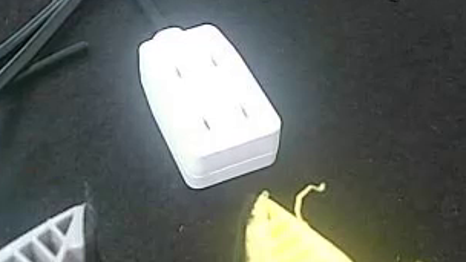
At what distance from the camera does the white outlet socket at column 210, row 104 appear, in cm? 20.5
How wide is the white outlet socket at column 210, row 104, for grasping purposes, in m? 0.033
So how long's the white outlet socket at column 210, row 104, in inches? 2.1
